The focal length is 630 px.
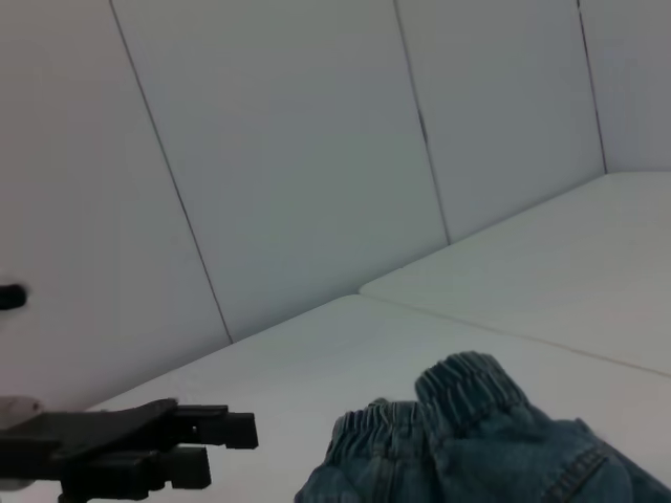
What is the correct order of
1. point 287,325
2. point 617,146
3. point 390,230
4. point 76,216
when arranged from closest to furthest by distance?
point 76,216 < point 287,325 < point 390,230 < point 617,146

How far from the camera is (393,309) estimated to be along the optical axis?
2.713 ft

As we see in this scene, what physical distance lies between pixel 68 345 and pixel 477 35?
29.24 inches

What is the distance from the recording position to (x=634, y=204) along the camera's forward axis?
979mm

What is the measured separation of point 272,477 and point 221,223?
0.41 meters

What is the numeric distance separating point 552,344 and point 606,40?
0.67 m

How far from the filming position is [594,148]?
1158 millimetres

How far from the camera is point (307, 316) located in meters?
0.89

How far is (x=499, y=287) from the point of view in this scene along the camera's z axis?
31.52 inches

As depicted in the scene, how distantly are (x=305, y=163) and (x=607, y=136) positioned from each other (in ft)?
1.91

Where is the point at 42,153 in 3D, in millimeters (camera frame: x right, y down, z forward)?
(-347, -116, 743)

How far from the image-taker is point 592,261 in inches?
31.62

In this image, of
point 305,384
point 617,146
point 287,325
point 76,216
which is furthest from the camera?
point 617,146

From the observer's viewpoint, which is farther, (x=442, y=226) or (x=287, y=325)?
(x=442, y=226)

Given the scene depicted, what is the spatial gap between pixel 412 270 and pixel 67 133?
19.95 inches

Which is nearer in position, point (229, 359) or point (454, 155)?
point (229, 359)

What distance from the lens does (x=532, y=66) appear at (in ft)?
3.47

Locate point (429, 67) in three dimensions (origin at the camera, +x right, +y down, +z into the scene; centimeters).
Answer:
(13.3, -28.2, 96.9)

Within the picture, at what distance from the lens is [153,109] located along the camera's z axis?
0.80m

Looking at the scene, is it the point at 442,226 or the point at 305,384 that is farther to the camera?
the point at 442,226

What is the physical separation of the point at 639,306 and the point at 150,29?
0.64 metres

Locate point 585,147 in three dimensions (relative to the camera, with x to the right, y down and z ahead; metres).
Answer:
(0.437, -0.190, 1.146)

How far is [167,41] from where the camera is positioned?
0.79 m
